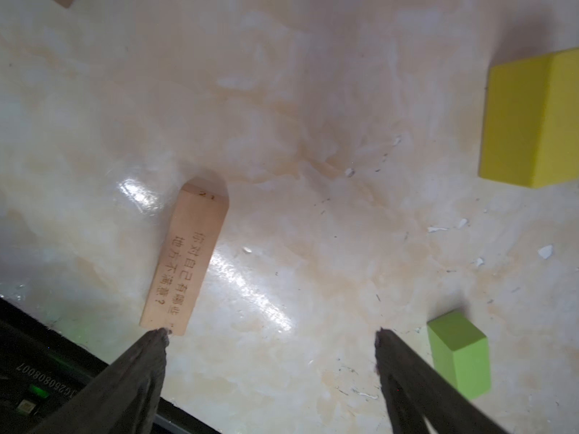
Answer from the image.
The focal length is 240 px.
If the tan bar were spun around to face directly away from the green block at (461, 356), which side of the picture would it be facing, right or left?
left

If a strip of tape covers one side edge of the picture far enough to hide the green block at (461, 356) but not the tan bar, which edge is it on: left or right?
right

